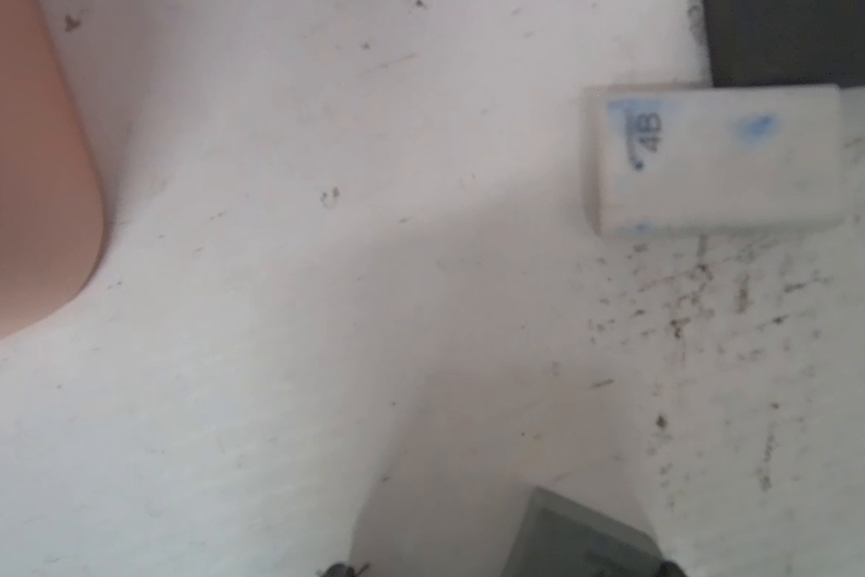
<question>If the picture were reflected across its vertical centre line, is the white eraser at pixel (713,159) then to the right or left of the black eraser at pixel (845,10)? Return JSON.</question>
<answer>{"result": "right"}</answer>
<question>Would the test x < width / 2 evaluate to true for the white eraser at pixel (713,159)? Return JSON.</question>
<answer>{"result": "no"}</answer>
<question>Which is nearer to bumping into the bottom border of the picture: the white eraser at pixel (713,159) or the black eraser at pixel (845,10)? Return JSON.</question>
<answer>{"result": "the white eraser"}</answer>
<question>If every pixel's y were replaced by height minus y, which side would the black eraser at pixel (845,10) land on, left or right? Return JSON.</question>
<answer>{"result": "right"}</answer>
